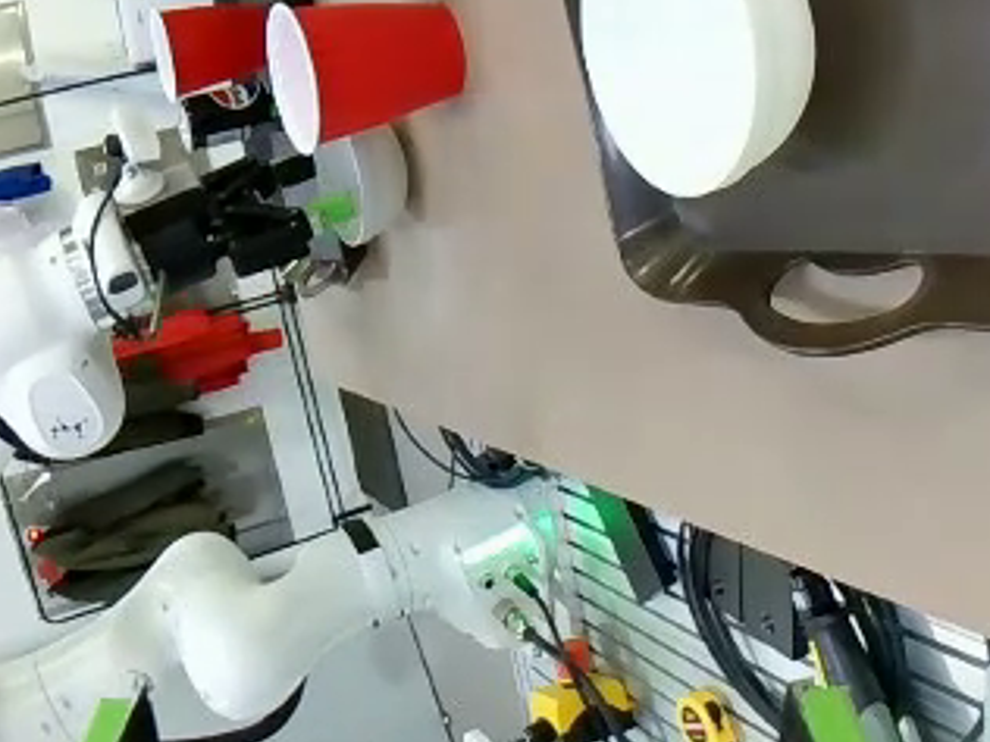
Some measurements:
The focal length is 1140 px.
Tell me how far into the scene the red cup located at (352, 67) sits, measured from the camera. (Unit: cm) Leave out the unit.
66.2
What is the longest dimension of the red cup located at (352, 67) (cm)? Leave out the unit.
12.1
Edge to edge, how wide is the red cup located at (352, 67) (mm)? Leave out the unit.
76
